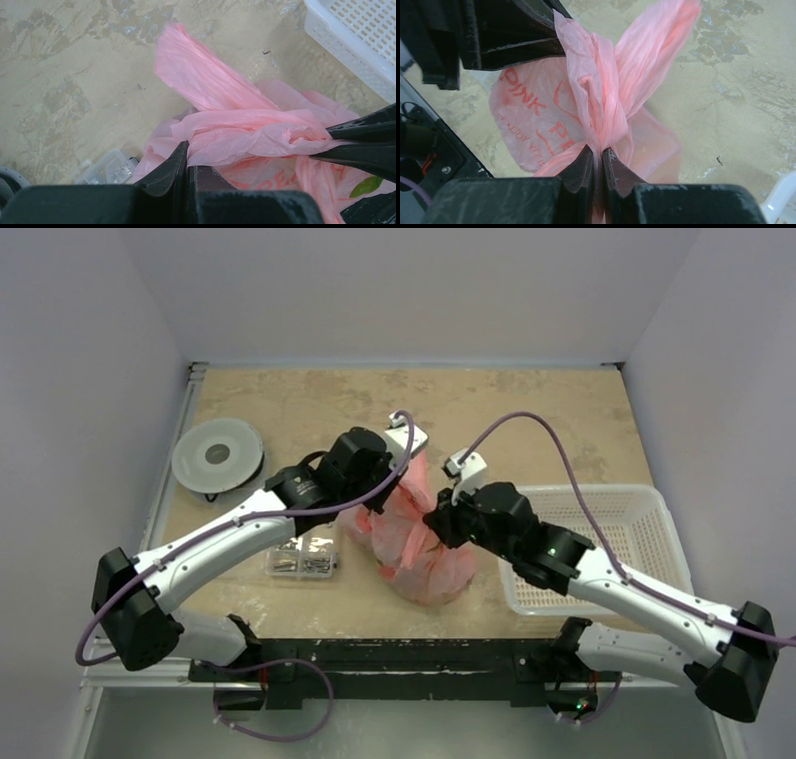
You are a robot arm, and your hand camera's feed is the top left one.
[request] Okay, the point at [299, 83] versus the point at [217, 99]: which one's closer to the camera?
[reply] the point at [217, 99]
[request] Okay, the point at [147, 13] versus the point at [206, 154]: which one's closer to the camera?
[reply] the point at [206, 154]
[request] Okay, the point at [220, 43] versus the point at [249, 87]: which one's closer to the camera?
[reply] the point at [249, 87]
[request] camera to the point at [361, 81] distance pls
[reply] around 32.6 centimeters
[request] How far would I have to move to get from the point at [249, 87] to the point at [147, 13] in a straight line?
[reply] around 30.7 centimeters
